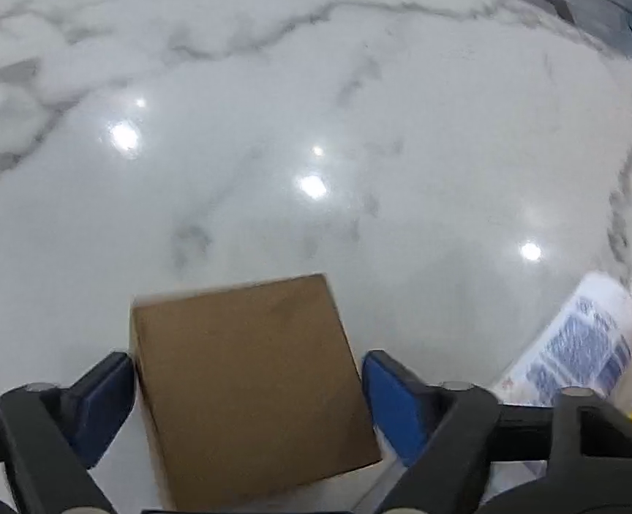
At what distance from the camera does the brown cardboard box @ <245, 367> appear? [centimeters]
Somewhere near 13.0 centimeters.

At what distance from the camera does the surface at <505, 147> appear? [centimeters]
Somewhere near 27.9 centimeters.

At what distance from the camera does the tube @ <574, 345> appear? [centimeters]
Somewhere near 20.4 centimeters.

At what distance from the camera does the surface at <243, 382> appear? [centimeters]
Somewhere near 12.9 centimeters.

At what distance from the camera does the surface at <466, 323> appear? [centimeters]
Somewhere near 22.1 centimeters.

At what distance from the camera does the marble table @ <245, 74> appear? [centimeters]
Somewhere near 24.8 centimeters.

